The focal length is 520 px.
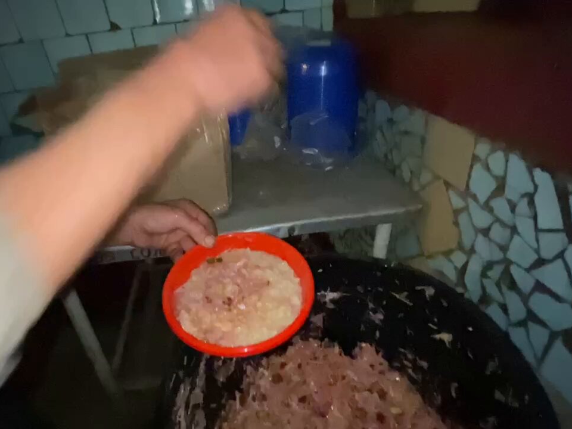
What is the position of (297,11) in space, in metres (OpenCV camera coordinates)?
(0.02, -0.37, 0.95)

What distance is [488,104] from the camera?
1.73 feet

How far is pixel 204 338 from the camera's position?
0.55 metres

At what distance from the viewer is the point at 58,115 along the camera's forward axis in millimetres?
729

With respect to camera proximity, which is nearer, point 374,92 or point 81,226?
point 81,226

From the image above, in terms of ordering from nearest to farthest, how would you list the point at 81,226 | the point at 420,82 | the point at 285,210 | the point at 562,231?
the point at 81,226 < the point at 562,231 < the point at 420,82 < the point at 285,210

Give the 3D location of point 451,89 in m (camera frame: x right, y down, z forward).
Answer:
(0.18, -0.14, 0.58)

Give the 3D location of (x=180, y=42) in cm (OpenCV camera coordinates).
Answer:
(-7, -12, 36)

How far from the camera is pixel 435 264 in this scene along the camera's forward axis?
2.51 feet

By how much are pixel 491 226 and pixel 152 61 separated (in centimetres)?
44

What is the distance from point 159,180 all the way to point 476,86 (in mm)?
409

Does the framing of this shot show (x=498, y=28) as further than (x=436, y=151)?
No

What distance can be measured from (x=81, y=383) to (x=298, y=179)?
64 centimetres

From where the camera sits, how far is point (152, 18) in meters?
0.92

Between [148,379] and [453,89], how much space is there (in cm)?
82

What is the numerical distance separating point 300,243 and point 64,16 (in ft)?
1.97

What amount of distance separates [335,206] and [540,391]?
37cm

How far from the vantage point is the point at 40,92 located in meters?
0.96

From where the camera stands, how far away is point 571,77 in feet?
1.40

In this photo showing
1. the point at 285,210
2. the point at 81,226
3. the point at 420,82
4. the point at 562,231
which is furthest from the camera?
the point at 285,210

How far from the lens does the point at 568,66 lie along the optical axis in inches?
16.9

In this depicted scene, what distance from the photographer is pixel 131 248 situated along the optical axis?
74 cm

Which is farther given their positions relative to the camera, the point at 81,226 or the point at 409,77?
the point at 409,77
